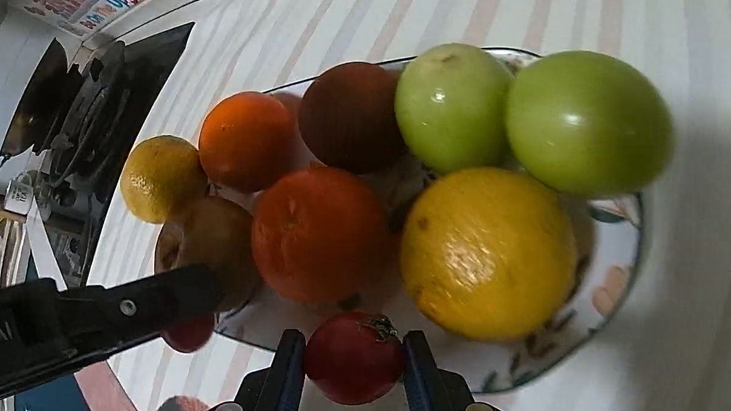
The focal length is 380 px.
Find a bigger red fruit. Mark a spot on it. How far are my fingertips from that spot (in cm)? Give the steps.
Where the fingertips would meet: at (355, 349), depth ≈ 12.9 cm
Bigger red fruit: at (353, 357), depth ≈ 10.8 cm
Ahead = object depth - fingertip depth = 10.8 - 12.9 = -2.1 cm
Right of the fingertips ≈ -0.1 cm
Down from the fingertips ≈ -0.3 cm
Straight-line distance = sqrt(ahead^2 + right^2 + down^2) = sqrt((-2.1)^2 + (-0.1)^2 + (-0.3)^2) = 2.1 cm
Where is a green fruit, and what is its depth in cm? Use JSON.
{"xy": [588, 124], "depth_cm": 9.0}
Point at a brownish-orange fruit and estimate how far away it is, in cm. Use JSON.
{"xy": [346, 117], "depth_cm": 15.4}
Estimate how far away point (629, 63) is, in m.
0.141
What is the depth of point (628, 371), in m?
0.120
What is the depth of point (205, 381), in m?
0.238
